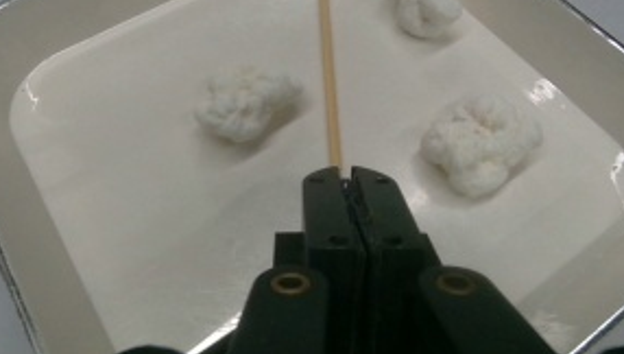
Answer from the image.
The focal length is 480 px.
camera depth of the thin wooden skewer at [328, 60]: 14.0 centimetres
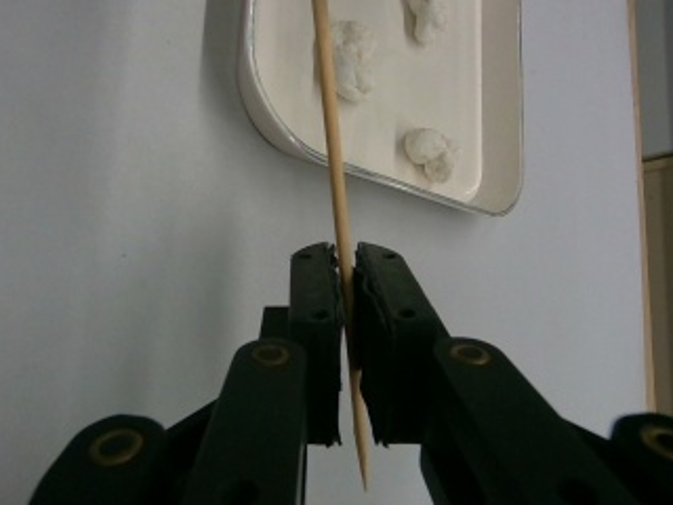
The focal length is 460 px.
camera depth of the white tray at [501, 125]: 22.5 centimetres
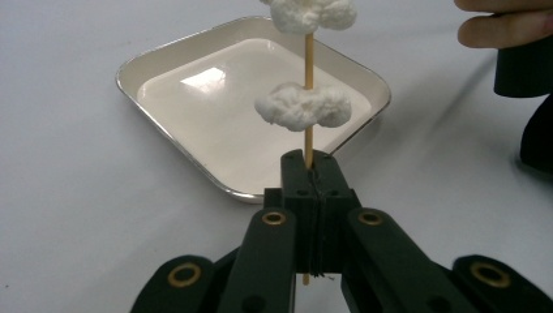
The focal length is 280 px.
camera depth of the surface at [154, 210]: 14.7 centimetres
